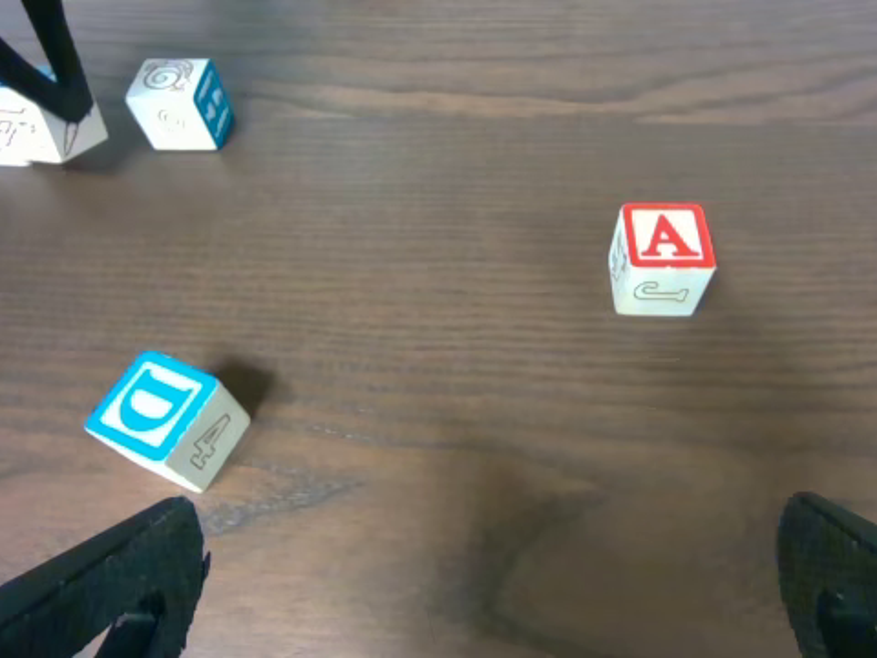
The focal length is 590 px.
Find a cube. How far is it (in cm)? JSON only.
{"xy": [179, 103], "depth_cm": 25.3}
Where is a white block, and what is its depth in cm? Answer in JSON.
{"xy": [41, 137], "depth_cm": 25.6}
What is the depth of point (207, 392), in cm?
17.8
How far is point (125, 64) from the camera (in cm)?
31.4
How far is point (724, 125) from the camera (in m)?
0.28
